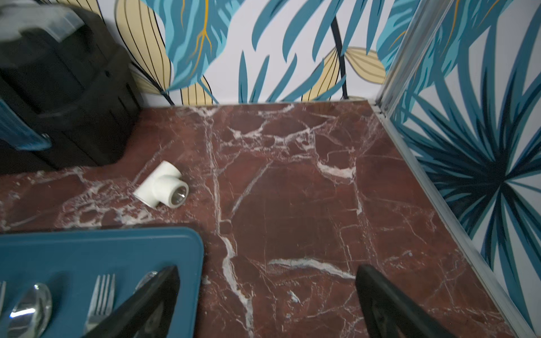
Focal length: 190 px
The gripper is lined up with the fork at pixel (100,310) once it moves 181 mm left and 134 mm down.
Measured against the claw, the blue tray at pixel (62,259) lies left.
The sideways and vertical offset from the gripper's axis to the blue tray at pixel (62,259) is 256 mm left and 116 mm down.
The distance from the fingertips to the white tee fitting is 223 mm.
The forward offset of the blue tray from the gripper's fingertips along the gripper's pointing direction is 99 mm.
